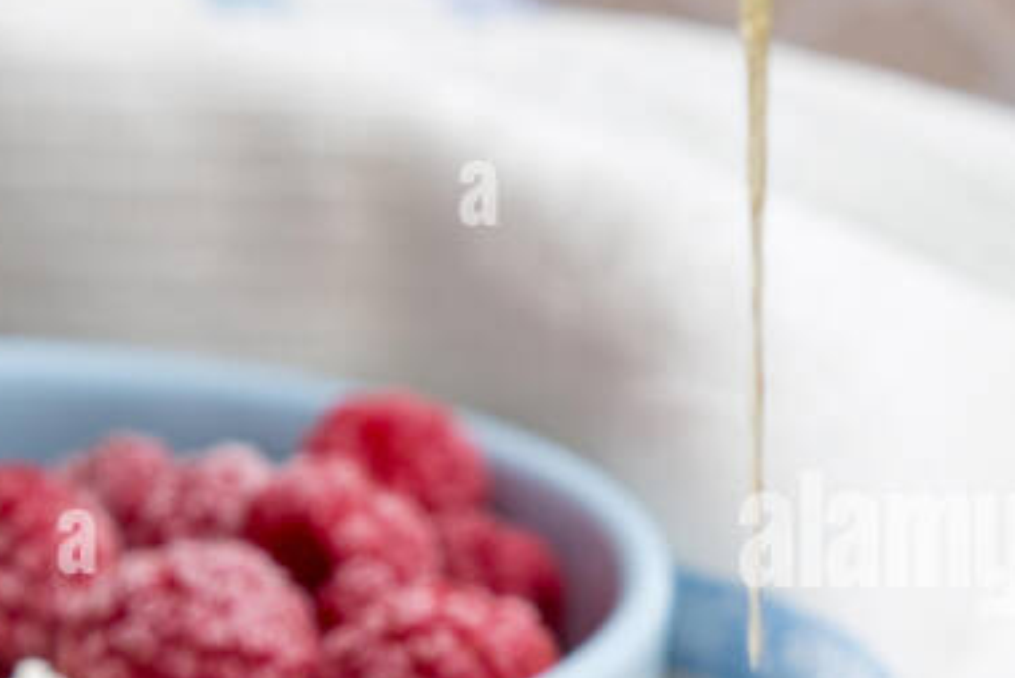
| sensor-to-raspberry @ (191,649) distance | 551 millimeters |
